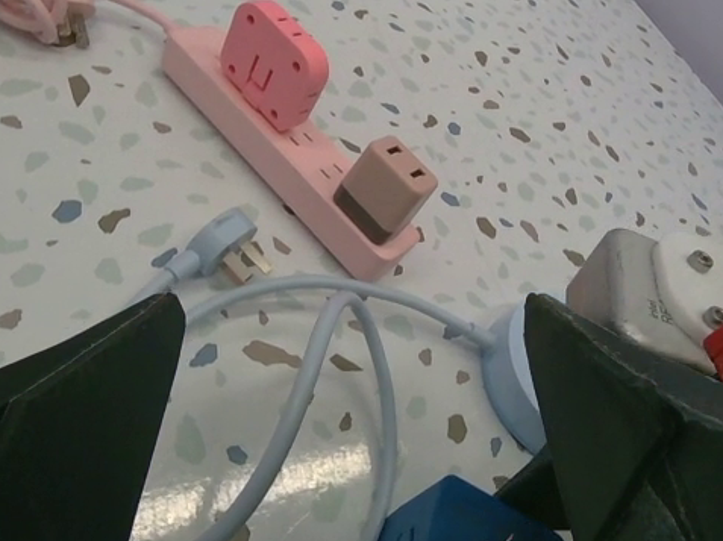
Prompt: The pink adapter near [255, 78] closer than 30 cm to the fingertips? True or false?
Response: True

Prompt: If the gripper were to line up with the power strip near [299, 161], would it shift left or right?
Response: Left

